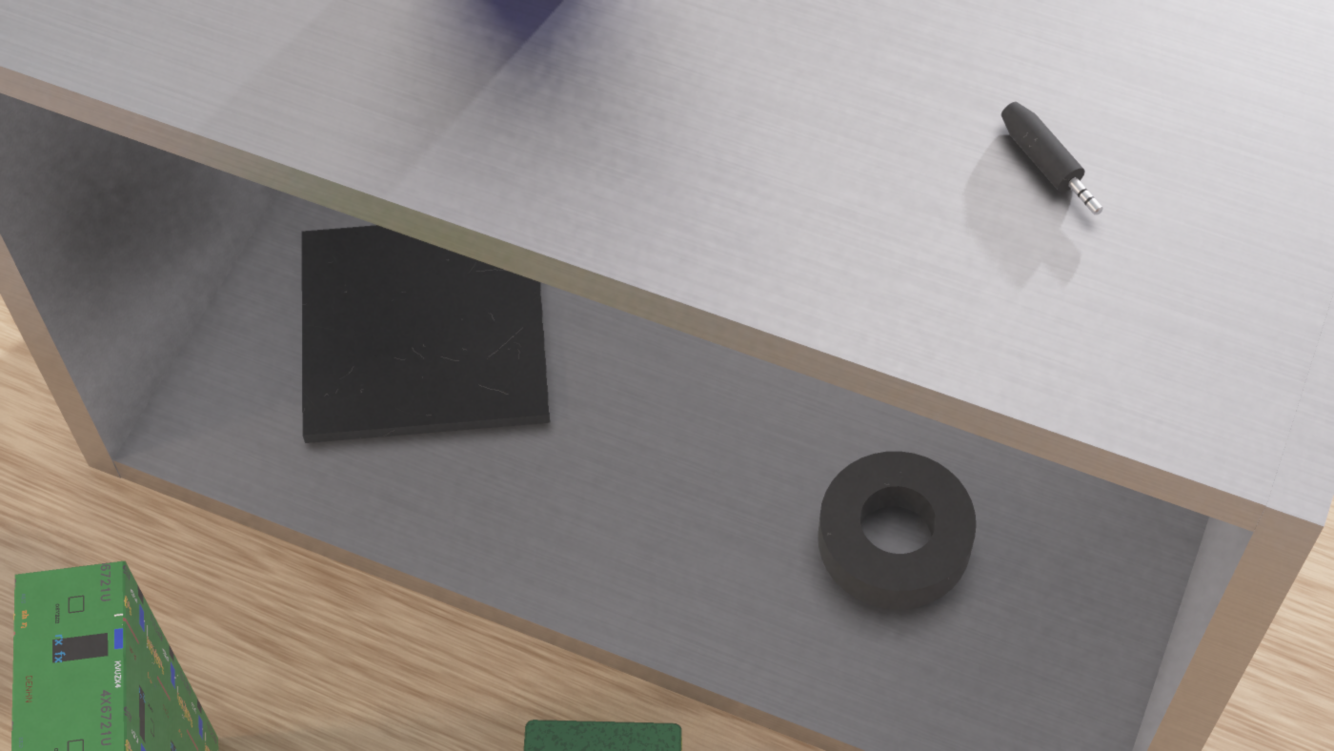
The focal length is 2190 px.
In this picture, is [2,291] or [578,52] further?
[2,291]

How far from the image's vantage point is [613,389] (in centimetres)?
98.5

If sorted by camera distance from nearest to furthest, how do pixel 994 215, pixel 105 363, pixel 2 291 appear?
pixel 994 215
pixel 2 291
pixel 105 363

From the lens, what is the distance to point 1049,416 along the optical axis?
0.636 metres

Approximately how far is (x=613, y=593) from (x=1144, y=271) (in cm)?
34.3

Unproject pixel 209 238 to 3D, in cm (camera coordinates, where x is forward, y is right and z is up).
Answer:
(98.7, -20.7, 6.2)

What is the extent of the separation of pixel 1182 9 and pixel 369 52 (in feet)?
0.868

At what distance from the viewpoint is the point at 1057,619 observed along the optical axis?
3.034 feet

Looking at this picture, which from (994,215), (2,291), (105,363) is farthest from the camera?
(105,363)

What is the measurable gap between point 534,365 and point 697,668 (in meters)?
0.161

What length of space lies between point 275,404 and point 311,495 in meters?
0.050

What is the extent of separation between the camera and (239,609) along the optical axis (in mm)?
951

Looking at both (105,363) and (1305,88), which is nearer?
(1305,88)

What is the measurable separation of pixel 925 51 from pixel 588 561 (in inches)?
12.68

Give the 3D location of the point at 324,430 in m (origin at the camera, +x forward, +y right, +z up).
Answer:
(0.968, -0.151, -0.024)

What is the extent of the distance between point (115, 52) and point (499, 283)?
0.319 m

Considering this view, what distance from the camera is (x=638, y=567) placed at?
940 mm

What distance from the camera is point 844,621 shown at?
0.926 meters

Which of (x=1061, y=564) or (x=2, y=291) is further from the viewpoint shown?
(x=1061, y=564)

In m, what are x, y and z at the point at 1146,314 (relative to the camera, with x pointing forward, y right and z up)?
(0.653, 0.143, 0.018)

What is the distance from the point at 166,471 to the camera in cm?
96.7

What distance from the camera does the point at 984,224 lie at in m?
0.670

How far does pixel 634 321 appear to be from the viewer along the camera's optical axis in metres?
1.003
